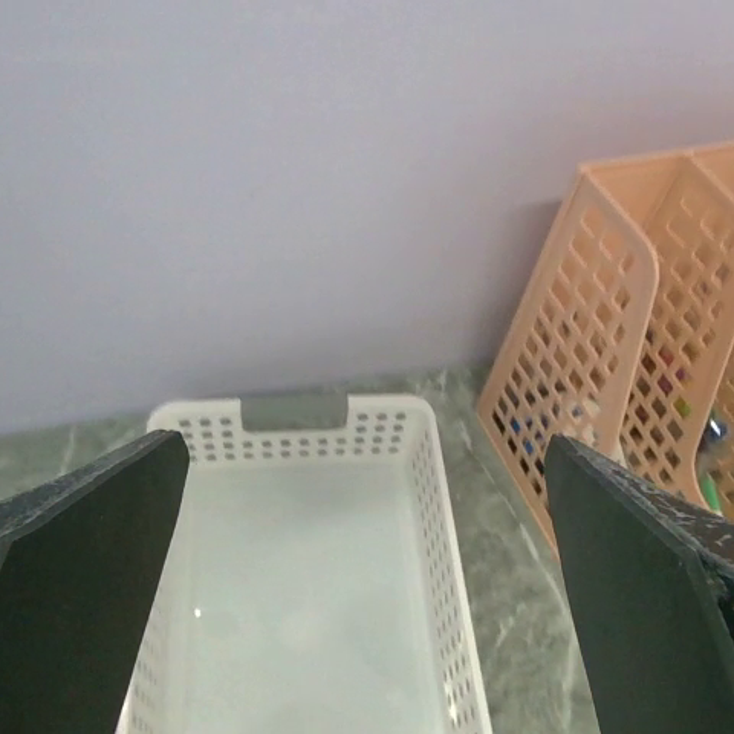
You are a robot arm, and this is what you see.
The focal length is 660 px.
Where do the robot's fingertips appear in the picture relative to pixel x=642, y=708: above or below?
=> Above.
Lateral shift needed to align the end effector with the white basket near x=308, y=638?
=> Left 0.054 meters.
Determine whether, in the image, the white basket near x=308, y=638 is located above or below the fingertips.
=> Below.
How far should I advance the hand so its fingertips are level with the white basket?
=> 0.070 meters.
